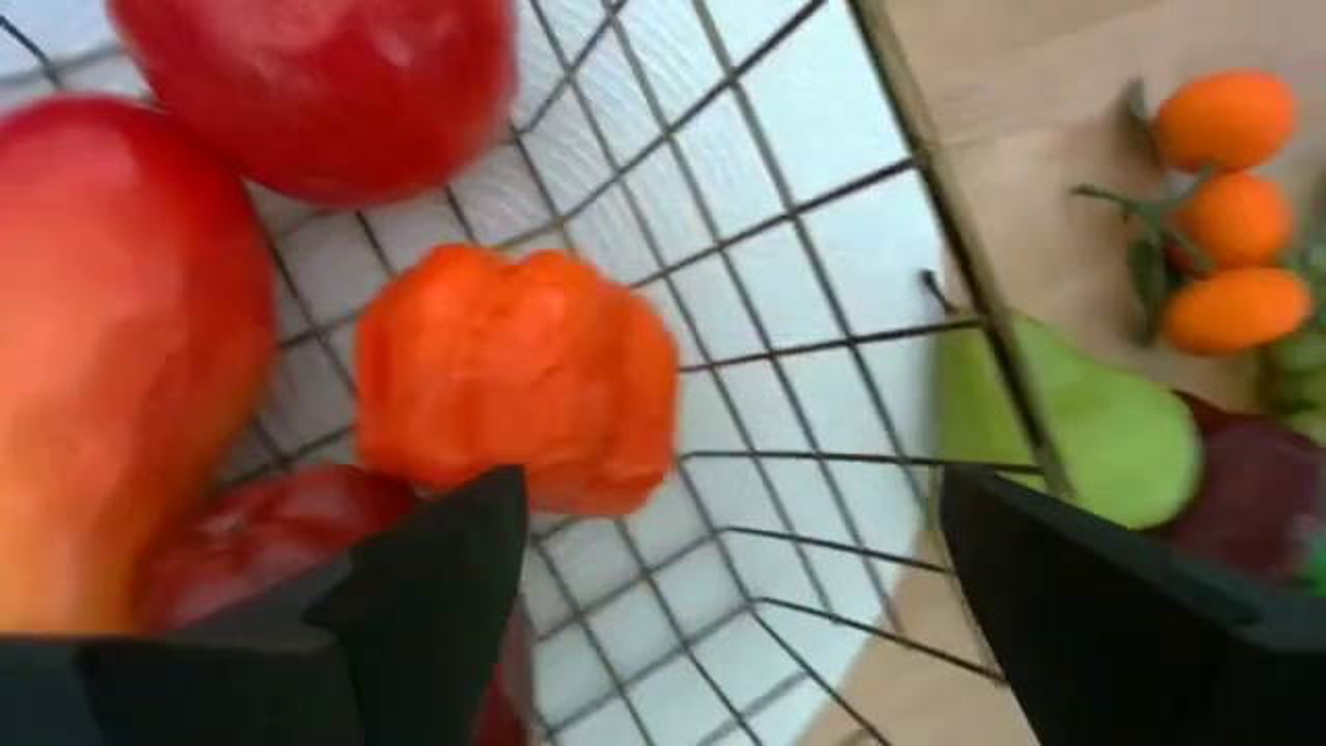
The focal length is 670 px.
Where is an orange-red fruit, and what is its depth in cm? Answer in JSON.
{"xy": [1227, 121], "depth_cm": 25.4}
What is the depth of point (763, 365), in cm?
23.0
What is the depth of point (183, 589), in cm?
12.1
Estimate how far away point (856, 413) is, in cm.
24.1
